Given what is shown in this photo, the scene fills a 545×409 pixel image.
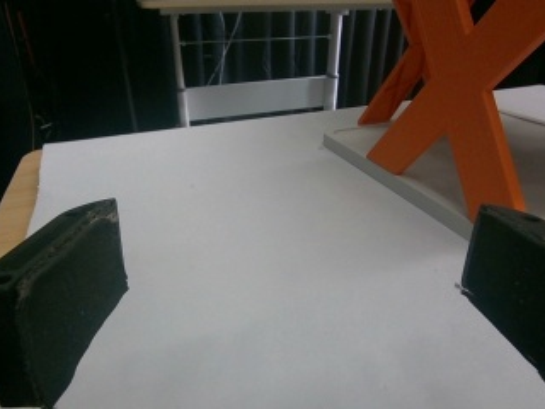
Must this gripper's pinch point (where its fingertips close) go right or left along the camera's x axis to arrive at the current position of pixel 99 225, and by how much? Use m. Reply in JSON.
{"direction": "left", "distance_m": 0.045}

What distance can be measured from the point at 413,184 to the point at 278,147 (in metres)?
0.146

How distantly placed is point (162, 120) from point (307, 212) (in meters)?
2.076

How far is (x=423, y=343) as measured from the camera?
0.162m

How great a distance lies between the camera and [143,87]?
6.713 feet

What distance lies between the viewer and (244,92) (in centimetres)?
177.0

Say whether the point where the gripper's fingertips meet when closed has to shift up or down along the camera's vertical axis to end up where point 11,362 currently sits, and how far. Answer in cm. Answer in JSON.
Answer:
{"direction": "down", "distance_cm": 1.8}

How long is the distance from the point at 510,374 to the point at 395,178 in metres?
0.158

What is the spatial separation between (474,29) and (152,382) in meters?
0.234

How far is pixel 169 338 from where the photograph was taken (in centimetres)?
16.4

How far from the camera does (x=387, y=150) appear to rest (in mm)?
285

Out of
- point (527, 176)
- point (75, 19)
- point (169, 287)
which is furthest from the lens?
point (75, 19)

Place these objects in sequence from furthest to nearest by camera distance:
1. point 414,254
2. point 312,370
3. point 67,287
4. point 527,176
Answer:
point 527,176
point 414,254
point 312,370
point 67,287

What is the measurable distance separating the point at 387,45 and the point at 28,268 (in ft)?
11.762

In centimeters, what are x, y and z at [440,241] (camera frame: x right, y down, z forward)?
(10.2, 2.2, 23.0)

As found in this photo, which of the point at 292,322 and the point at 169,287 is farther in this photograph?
the point at 169,287

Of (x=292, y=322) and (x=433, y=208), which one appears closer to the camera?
(x=292, y=322)

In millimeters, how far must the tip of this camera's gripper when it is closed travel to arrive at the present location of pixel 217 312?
84

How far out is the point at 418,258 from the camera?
21.5 centimetres

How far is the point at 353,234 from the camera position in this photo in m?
0.237

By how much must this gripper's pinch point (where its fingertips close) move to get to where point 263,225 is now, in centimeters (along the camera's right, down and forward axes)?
(-1.2, 0.6, 13.1)

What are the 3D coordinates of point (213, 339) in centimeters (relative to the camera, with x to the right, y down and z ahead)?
(-2.6, 6.0, 16.3)

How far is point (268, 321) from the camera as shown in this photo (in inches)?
6.82

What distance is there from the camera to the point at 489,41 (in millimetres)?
194

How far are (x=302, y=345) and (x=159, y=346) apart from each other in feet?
0.206

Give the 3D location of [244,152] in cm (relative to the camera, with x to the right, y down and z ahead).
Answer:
(-2.8, -5.0, 36.0)

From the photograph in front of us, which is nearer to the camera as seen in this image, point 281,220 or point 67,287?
point 67,287
